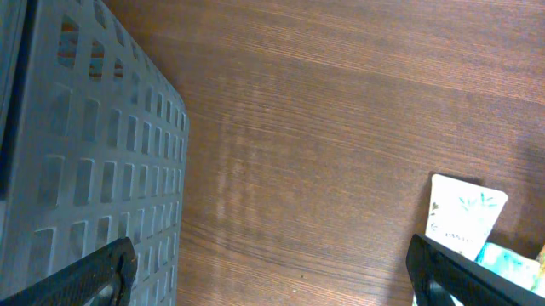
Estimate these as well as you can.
The approach-axis offset between the TCP and the grey perforated bin seen at <97, 166> is 0.077 meters.
Compared with the jaws, the grey perforated bin seen at <97, 166> is off to the left.
